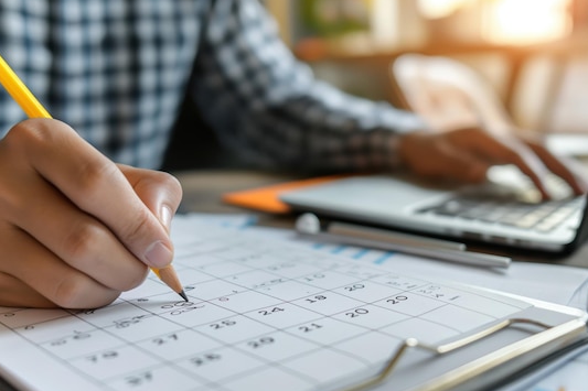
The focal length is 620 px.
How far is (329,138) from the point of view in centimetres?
89

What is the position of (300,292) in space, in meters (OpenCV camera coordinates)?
(0.00, 0.06, 0.35)

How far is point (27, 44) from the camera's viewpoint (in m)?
0.81

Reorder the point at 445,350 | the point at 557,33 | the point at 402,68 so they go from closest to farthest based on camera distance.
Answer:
1. the point at 445,350
2. the point at 402,68
3. the point at 557,33

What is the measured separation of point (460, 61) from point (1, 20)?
193cm

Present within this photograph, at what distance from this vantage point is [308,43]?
2274 millimetres

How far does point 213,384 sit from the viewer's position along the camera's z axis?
9.4 inches

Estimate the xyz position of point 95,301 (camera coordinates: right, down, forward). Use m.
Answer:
(-0.10, 0.06, 0.33)

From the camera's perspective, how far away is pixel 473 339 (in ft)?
0.90

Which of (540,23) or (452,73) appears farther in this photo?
(540,23)

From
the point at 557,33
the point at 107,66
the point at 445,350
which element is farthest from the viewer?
the point at 557,33

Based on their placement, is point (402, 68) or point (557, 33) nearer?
point (402, 68)

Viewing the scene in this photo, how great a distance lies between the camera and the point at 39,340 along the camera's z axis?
0.94ft

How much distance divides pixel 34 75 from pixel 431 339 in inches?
28.0

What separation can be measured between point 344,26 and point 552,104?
2.69ft

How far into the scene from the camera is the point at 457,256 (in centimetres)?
45

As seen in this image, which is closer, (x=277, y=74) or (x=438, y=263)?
(x=438, y=263)

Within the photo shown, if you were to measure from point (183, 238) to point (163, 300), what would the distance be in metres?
0.15

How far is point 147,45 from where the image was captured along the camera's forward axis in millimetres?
928

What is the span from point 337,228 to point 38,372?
0.31 metres

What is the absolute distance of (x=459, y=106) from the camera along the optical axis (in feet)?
6.36

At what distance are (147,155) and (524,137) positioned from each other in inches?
22.9

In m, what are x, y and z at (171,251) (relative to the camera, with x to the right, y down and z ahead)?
(-0.06, 0.03, 0.33)
